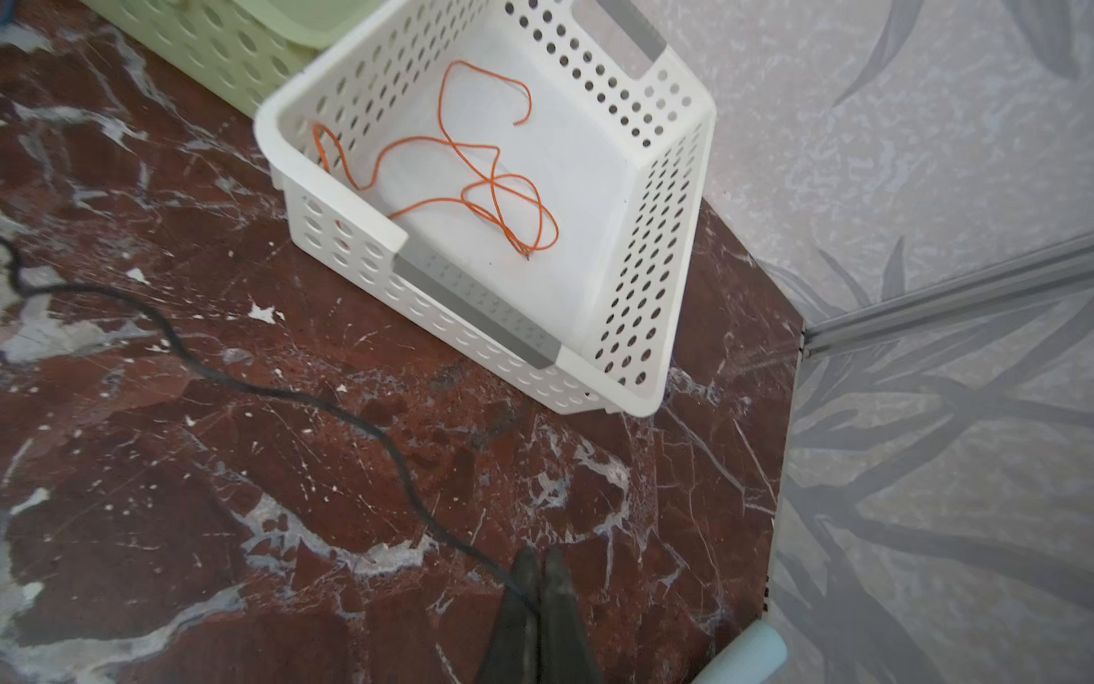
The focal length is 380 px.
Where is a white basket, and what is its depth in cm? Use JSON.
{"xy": [564, 319], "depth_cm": 29.1}
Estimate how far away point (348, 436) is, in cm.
20.1
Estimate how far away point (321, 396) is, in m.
0.20
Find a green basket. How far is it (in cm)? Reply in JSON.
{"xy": [237, 44], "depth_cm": 17.6}
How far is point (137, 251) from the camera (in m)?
0.18
